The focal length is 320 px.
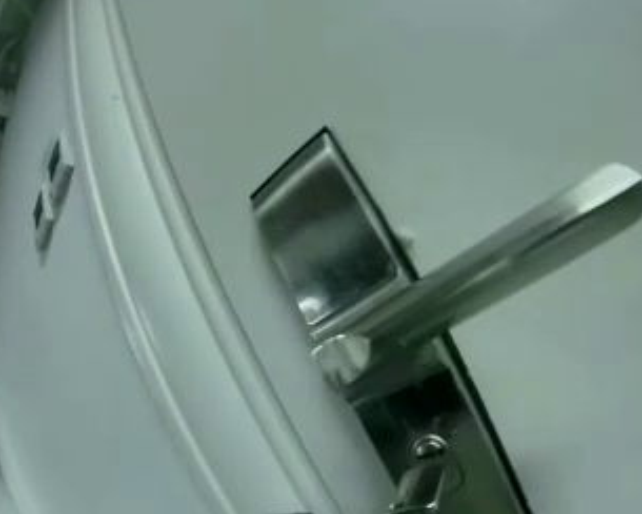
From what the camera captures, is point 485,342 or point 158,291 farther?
point 158,291

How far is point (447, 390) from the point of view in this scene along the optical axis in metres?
0.142

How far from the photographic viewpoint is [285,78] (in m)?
0.222

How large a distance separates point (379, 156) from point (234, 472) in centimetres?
24.9

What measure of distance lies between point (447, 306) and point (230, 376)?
0.188 meters

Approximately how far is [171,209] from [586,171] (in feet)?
0.959

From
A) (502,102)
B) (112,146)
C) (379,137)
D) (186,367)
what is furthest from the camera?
(112,146)

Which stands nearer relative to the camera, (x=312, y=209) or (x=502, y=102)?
(x=502, y=102)

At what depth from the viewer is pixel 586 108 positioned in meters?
0.129

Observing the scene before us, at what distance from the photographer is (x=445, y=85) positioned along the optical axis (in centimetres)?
16.7

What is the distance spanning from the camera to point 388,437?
0.157 meters

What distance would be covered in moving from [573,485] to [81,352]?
1.886 ft

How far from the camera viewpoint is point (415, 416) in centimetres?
15.0

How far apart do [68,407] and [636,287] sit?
74.8cm

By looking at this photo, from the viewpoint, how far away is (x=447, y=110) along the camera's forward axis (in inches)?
6.50

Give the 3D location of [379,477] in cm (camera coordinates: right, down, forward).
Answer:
(3.6, 13.7, 16.6)

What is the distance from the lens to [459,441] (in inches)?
5.37

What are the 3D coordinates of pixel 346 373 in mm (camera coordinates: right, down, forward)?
(9, 44, 117)

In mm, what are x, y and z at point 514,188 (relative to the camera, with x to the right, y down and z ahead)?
(92, -38, 145)

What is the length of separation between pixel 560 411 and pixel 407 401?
0.082 m

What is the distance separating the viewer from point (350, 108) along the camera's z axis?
0.639 ft

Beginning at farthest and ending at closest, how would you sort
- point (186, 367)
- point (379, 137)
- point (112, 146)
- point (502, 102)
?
point (112, 146) > point (186, 367) > point (379, 137) > point (502, 102)

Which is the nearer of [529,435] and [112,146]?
[529,435]
